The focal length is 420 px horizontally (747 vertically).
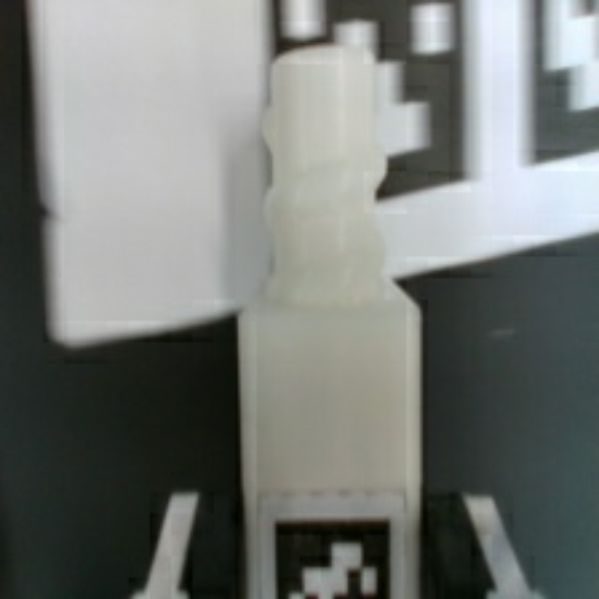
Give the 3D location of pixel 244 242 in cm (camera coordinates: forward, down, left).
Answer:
(10.2, -0.7, 1.4)

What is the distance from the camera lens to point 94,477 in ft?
0.35

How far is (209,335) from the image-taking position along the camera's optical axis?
10.4 cm

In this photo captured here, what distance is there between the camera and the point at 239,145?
0.332ft

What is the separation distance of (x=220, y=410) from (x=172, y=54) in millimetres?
49

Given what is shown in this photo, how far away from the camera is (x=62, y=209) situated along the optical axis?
0.334 ft

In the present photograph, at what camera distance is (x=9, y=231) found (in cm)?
10.2

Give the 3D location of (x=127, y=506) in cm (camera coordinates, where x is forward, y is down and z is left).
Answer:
(10.6, 3.0, 4.4)

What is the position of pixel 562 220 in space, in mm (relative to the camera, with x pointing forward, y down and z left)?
(103, -10, -63)

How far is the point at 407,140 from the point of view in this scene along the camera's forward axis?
0.10m

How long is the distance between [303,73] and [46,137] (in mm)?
68

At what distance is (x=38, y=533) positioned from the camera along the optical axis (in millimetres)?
106

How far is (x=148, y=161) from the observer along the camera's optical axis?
101mm

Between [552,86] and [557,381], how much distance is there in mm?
40

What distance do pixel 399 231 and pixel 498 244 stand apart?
0.02 meters

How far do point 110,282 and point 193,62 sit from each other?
0.04m

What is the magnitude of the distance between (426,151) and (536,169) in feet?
0.09

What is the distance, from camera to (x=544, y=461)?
106 mm
